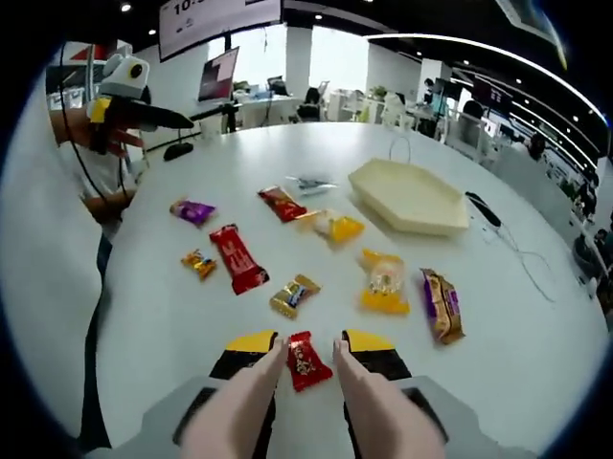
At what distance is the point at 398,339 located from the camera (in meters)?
0.149

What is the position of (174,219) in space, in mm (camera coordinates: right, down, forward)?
(-205, -27, 256)

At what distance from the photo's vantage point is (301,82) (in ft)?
12.204

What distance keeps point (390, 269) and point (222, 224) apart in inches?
8.30

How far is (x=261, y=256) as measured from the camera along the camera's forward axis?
0.215 metres

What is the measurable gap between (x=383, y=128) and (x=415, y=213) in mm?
707

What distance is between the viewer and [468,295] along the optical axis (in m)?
0.177

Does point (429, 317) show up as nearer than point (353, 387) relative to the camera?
No

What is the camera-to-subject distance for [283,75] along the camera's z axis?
137.15 inches

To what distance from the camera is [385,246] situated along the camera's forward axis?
235 mm

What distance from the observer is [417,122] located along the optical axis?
2848 mm

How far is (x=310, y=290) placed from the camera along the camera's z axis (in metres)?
0.180

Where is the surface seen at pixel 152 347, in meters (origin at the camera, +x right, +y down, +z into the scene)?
(-0.146, 0.102, 0.123)

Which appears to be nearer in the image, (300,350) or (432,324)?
(300,350)

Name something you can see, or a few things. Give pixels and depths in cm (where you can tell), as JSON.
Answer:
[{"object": "small red candy", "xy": [306, 361], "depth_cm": 12.8}, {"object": "black cable", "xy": [498, 225]}, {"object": "gold candy", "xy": [294, 295], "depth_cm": 17.2}, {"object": "cream hexagonal container", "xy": [407, 196], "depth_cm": 31.8}, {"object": "white table", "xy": [536, 335]}, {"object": "yellow pouch", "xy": [384, 283], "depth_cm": 17.3}]

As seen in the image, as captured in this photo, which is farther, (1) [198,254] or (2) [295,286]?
(1) [198,254]

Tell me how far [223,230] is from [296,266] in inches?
3.89

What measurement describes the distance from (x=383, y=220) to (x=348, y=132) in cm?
51.0
